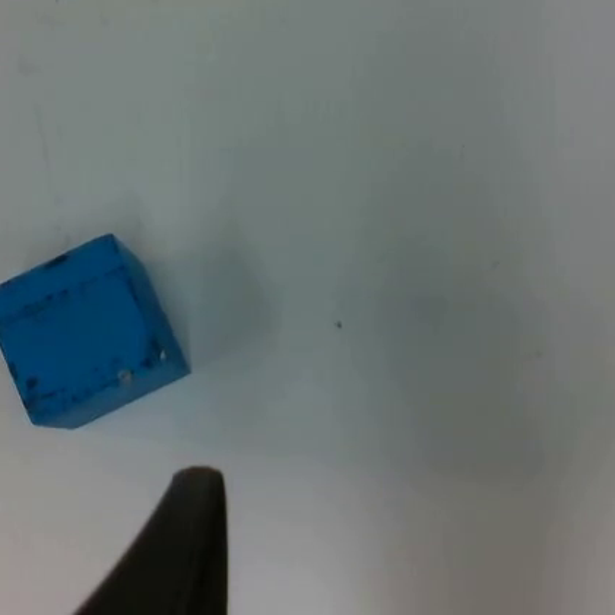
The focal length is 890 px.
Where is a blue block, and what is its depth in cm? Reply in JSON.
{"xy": [79, 332], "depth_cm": 30.0}
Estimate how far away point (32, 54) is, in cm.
37.9
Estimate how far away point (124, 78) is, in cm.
37.3
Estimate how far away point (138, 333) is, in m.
0.298
